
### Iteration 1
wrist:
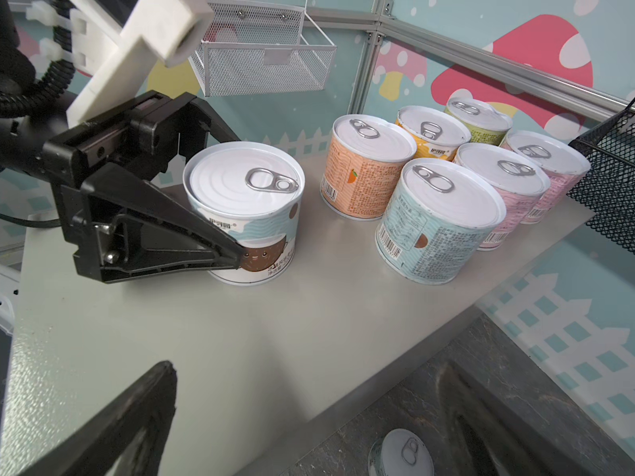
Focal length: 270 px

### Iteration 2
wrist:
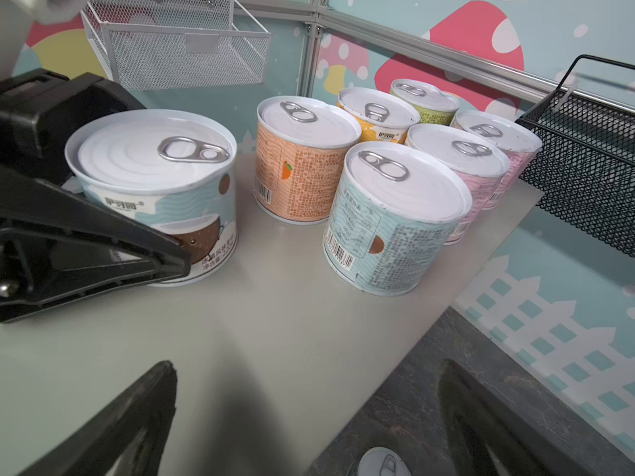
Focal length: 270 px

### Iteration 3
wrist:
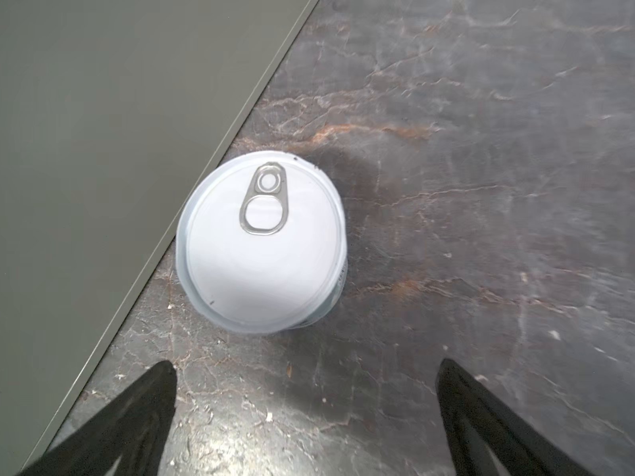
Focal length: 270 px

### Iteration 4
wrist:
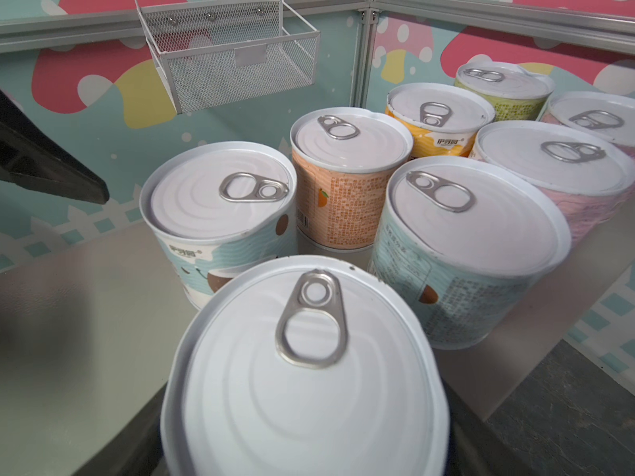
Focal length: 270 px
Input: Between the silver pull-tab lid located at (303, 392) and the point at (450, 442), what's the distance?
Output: 4.4 cm
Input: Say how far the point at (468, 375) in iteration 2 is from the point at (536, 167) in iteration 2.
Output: 35.3 cm
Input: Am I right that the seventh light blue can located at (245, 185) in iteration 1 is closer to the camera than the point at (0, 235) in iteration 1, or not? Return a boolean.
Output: true
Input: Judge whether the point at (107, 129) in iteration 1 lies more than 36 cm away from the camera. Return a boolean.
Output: false
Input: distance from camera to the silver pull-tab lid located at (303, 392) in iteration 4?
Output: 7.4 cm
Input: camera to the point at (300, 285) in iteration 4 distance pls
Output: 9.5 cm
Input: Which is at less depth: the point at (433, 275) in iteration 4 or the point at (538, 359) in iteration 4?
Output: the point at (433, 275) in iteration 4
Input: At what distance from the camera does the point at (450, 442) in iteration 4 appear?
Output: 7.9 cm
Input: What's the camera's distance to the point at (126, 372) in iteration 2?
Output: 11.7 cm
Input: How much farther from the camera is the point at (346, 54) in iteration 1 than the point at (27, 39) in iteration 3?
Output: 62.1 cm
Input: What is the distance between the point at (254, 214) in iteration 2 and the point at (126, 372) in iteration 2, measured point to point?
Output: 11.8 cm
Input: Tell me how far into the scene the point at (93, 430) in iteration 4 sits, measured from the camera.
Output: 11.6 cm
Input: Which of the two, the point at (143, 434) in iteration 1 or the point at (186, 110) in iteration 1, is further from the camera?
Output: the point at (186, 110) in iteration 1
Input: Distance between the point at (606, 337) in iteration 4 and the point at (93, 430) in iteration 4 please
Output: 73.2 cm
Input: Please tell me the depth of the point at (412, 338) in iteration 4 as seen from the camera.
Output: 8.4 cm
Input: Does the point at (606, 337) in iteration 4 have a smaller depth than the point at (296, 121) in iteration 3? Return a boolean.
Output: false
